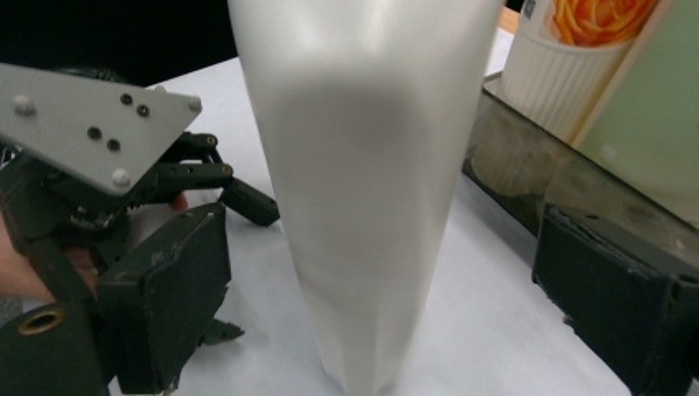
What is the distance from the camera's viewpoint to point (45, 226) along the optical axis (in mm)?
155

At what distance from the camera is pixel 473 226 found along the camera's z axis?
250 millimetres

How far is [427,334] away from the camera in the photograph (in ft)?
0.677

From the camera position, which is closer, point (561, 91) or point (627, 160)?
point (627, 160)

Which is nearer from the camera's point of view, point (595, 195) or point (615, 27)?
point (615, 27)

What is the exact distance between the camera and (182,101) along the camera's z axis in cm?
16.7

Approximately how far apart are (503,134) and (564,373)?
139 millimetres

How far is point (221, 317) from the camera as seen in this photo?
0.218 metres

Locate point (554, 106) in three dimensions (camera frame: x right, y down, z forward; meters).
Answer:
(0.112, -0.050, 0.194)

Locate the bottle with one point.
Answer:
(363, 183)

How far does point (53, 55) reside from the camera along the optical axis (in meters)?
0.415

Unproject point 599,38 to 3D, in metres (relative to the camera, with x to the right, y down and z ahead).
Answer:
(0.115, -0.073, 0.164)

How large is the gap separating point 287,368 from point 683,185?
211mm

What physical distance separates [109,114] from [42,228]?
0.061 metres

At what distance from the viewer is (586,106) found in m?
0.188

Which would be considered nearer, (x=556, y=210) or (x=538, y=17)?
(x=556, y=210)

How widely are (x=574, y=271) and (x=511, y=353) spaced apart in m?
0.148

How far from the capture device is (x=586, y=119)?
0.190m
